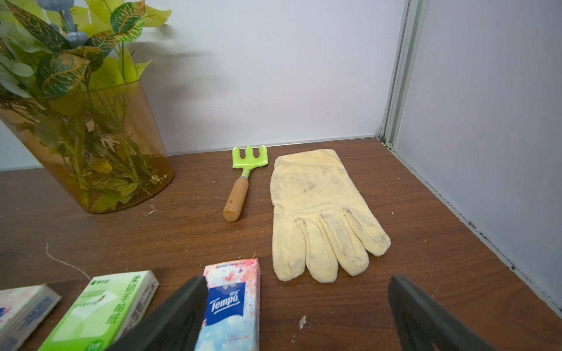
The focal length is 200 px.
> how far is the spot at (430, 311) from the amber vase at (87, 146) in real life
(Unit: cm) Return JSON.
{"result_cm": 40.9}
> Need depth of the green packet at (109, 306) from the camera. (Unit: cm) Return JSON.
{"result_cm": 17.9}
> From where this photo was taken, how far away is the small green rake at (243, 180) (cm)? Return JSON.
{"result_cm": 34.8}
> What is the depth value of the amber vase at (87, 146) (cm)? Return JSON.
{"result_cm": 28.2}
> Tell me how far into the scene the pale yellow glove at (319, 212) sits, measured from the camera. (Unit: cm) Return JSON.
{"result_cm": 27.7}
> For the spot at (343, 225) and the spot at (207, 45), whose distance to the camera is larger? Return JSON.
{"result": "spot at (207, 45)"}
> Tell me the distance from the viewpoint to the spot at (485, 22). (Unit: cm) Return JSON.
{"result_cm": 27.1}
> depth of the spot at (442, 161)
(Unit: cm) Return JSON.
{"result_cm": 35.9}
